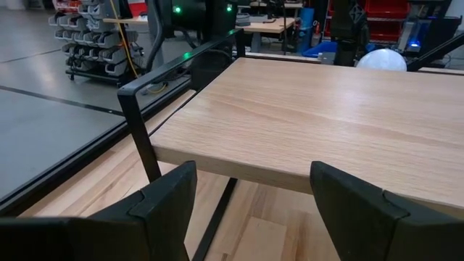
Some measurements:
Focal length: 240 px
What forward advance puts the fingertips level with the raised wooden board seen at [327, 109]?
8.0 cm

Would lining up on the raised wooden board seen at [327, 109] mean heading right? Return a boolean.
True

